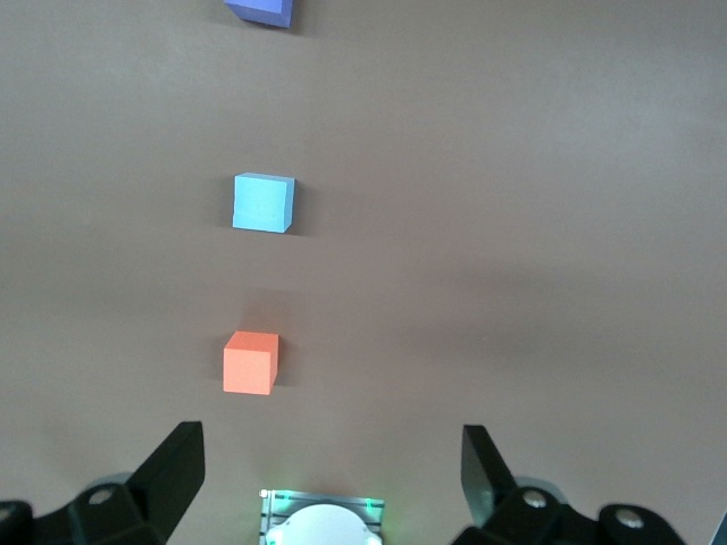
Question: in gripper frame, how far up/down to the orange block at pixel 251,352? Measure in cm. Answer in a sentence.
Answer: The gripper's vertical error to the orange block at pixel 251,352, expressed in its own frame, is 8.7 cm down.

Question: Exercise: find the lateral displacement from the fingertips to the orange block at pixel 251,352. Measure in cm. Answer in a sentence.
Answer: Measured left/right from the fingertips, the orange block at pixel 251,352 sits 13.3 cm to the left.

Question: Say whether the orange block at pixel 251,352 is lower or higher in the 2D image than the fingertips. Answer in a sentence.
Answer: The orange block at pixel 251,352 is higher in the 2D image.

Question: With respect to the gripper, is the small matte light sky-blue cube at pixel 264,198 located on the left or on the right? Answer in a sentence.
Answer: The side of the gripper that the small matte light sky-blue cube at pixel 264,198 is on is the left.

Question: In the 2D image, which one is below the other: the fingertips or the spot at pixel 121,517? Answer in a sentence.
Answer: The spot at pixel 121,517 appears below the fingertips in the 2D image.

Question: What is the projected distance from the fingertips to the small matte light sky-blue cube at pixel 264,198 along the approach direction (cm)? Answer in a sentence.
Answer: Along the gripper's pointing direction, the small matte light sky-blue cube at pixel 264,198 lies ahead of the fingertips by 35.9 cm.

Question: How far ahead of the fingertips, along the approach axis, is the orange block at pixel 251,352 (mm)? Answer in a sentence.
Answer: The gripper's remaining advance to be level with the orange block at pixel 251,352 is 396 mm.

